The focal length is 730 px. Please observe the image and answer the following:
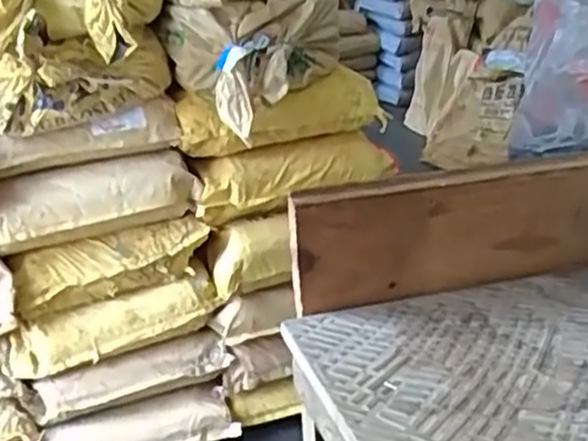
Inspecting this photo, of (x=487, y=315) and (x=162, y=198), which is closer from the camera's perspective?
(x=487, y=315)

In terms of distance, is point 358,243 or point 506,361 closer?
point 506,361

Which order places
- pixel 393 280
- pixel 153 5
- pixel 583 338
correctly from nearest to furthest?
pixel 583 338 < pixel 393 280 < pixel 153 5

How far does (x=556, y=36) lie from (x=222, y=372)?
1.587 metres

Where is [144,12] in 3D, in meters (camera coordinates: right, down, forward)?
(-0.267, -0.370, 1.298)

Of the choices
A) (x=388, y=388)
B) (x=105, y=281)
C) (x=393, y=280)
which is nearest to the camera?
(x=388, y=388)

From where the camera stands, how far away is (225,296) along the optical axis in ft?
4.904

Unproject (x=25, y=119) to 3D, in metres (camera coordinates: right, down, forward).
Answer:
(-0.466, -0.176, 1.277)

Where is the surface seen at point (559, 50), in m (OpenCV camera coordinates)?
(0.859, -0.549, 2.339)

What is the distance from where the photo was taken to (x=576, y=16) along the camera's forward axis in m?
2.180

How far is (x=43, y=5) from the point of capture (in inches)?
48.93

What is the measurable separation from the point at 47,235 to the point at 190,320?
1.078 ft

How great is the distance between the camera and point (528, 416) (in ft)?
1.435

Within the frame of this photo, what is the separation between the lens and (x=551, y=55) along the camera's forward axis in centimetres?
243.4

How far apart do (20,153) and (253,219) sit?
45.5 cm

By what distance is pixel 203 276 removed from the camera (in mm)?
1490

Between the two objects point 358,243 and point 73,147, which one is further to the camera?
point 73,147

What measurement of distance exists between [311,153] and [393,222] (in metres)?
0.954

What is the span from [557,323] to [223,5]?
3.157 feet

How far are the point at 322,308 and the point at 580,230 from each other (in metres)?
0.229

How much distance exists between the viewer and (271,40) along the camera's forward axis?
135.6 cm

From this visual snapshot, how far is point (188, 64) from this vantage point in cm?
135.1

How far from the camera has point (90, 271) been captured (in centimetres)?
142.8
